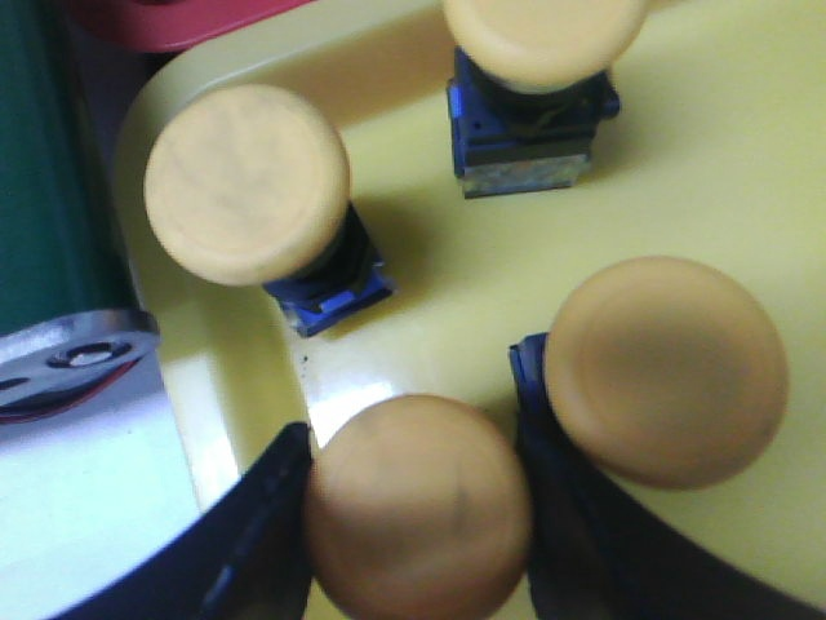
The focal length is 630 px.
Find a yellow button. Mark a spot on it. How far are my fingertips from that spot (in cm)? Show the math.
Where the fingertips would meet: pixel (421, 468), depth ≈ 11.7 cm
Yellow button: pixel (248, 180), depth ≈ 11.7 cm
Forward = object depth - fingertip depth = 11.7 - 11.7 = 0.0 cm
Right of the fingertips ≈ -3.2 cm
Down from the fingertips ≈ -5.3 cm
Total distance = √(forward² + right² + down²) = √(0.0² + (-3.2)² + (-5.3)²) = 6.2 cm
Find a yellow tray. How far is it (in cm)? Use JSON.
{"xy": [710, 164], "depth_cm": 19.0}
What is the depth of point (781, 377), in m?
0.099
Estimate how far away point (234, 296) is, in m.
0.176
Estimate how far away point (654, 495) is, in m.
0.172
